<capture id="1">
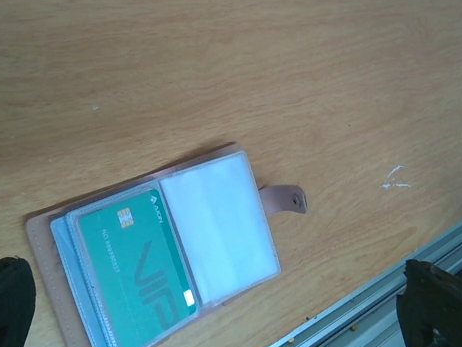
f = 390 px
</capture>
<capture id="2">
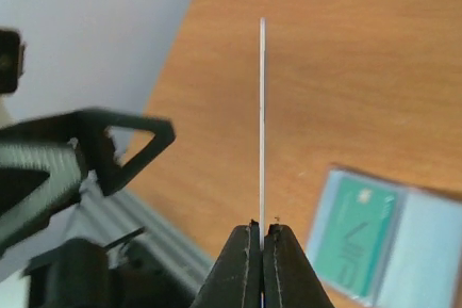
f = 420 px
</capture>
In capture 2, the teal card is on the right.
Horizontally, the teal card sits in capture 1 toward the left.
